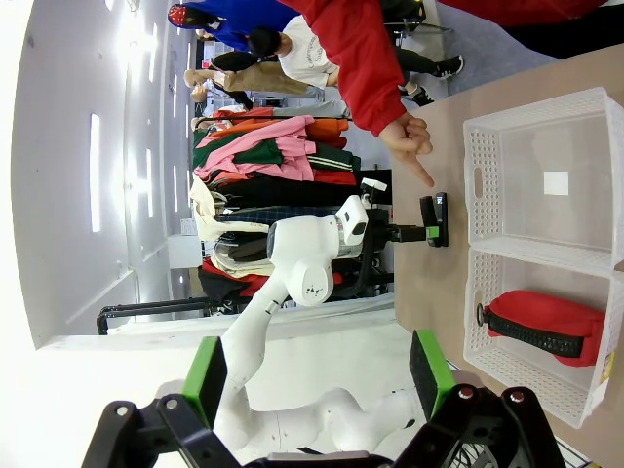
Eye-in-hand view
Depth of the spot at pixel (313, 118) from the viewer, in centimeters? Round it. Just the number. 186
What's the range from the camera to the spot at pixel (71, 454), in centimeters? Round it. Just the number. 109
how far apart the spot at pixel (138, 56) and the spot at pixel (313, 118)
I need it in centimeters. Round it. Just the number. 362
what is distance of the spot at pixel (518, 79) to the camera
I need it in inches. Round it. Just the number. 19
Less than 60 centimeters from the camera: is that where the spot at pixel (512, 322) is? Yes
